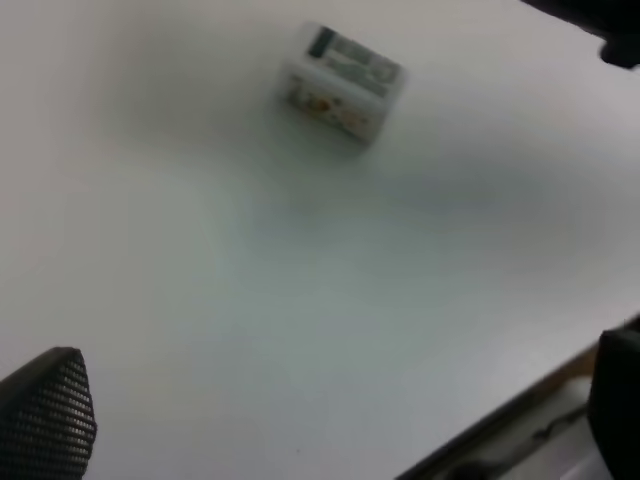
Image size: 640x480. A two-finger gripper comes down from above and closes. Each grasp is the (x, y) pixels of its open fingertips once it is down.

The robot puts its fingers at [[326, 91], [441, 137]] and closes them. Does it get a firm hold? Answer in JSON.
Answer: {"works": false, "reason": "finger_hits_object"}

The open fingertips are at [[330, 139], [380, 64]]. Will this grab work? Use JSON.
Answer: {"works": true}

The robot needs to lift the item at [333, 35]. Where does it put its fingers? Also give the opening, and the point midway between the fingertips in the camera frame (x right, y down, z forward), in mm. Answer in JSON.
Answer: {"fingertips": [[277, 64], [387, 135]], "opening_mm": 89, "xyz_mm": [6, -97, 416]}

